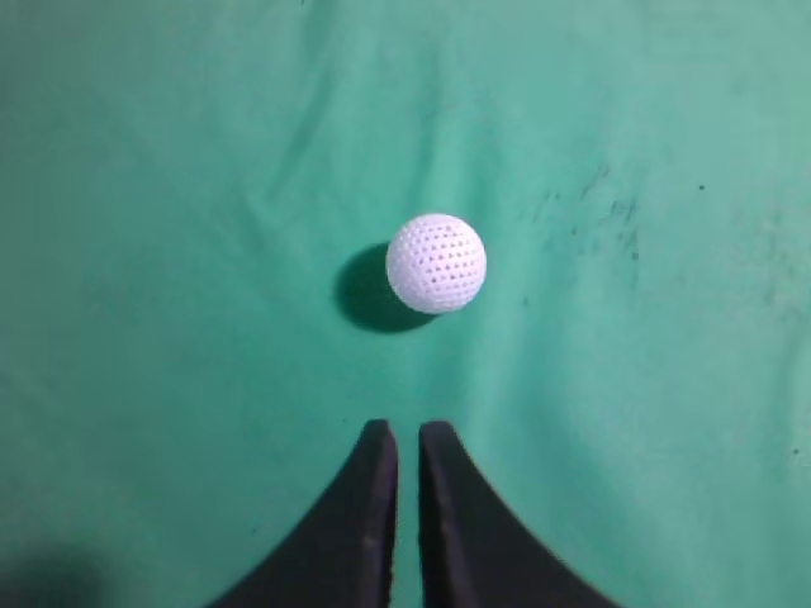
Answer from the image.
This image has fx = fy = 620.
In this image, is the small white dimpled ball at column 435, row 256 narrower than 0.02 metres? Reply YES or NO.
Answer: NO
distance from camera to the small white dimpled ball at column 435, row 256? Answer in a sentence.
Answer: The distance between the lens and the small white dimpled ball at column 435, row 256 is 0.228 metres.
